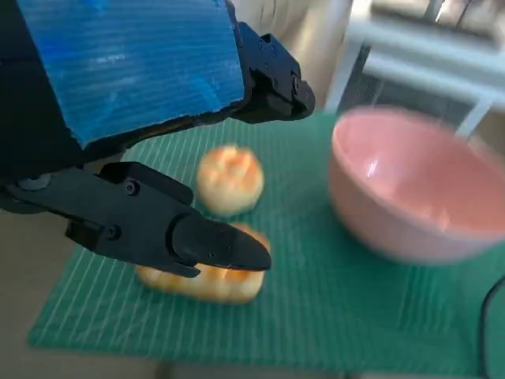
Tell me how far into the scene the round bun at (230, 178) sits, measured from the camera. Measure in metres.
That's 0.313m.

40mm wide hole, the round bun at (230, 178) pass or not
No.

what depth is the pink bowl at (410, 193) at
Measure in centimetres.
Around 39.8cm.

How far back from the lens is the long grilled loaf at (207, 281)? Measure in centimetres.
The camera is 24.1cm from the long grilled loaf at (207, 281).

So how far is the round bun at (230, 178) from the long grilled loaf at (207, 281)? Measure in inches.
Best guess: 4.3in.

